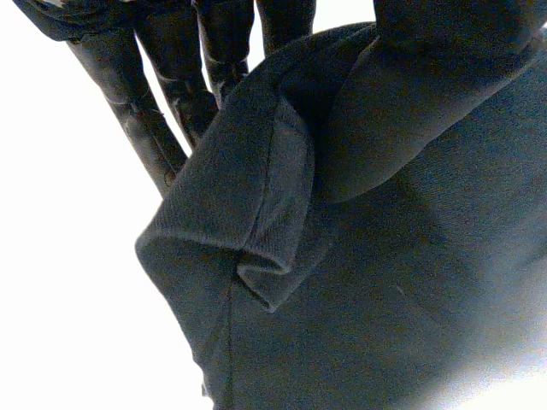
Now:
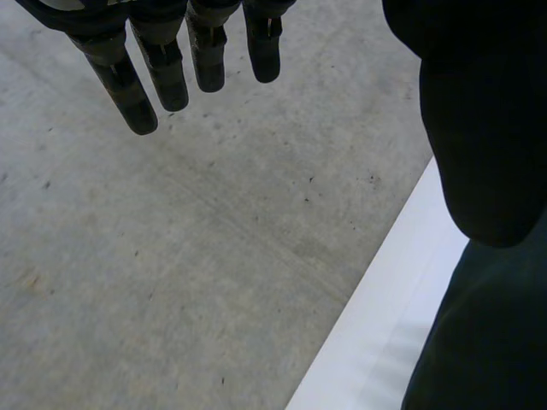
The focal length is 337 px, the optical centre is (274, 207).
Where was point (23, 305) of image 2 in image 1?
out of view
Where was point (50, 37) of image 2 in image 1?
out of view
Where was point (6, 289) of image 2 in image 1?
out of view
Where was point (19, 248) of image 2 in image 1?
out of view
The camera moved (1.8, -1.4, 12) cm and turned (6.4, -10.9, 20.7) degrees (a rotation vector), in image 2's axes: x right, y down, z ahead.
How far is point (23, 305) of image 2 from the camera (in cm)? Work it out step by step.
In image 1: out of view, so can't triangulate
Estimated depth: about 46.1 cm
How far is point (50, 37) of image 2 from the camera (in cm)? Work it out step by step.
In image 1: out of view, so can't triangulate
Estimated depth: about 55.3 cm
